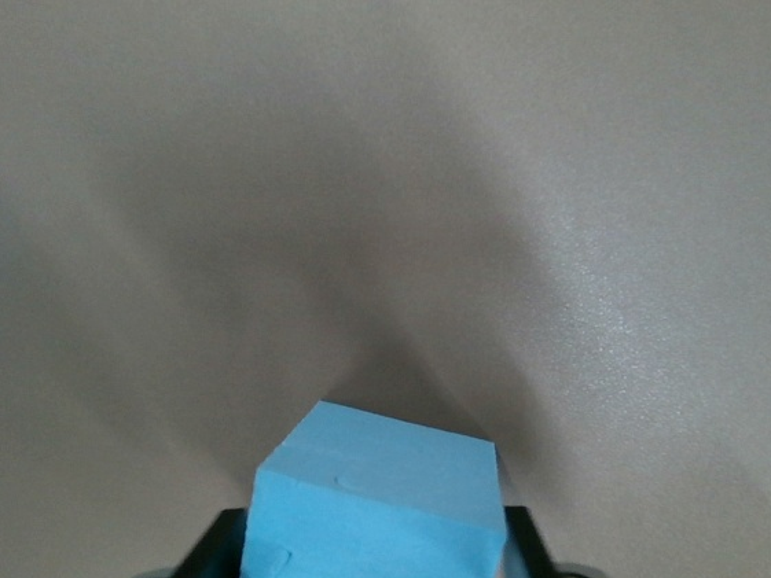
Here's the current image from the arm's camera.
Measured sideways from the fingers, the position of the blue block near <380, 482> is 0.4 cm right.
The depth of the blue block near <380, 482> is 12.1 cm.
